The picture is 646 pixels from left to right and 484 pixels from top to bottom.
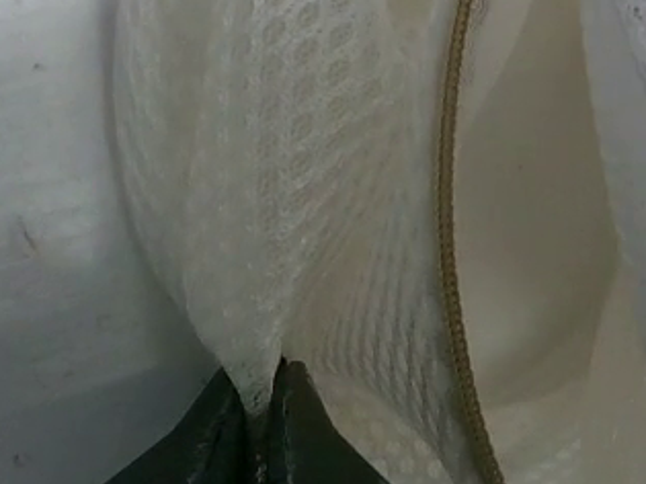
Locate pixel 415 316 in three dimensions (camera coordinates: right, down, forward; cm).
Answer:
(1.9, 1.5, 16.4)

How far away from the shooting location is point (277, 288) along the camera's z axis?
0.145 metres

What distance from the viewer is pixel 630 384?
0.660ft

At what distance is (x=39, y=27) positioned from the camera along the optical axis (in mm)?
122

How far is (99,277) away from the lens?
13.5 centimetres

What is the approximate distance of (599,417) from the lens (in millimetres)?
201

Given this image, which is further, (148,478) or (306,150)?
(306,150)

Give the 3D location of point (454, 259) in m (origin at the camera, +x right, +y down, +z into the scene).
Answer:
(0.027, 0.004, 0.167)

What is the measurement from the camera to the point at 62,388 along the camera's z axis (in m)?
0.134

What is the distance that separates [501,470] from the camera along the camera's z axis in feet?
0.613

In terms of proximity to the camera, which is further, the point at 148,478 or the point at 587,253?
the point at 587,253

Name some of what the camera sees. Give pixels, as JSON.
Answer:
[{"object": "mesh", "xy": [257, 396]}]

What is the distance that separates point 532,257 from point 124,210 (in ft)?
0.326

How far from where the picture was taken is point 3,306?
0.415 ft

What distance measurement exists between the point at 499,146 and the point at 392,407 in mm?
62

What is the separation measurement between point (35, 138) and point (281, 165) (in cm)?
4.1

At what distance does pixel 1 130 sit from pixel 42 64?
12mm

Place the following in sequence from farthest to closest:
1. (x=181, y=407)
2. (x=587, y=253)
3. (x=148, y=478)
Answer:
1. (x=587, y=253)
2. (x=181, y=407)
3. (x=148, y=478)
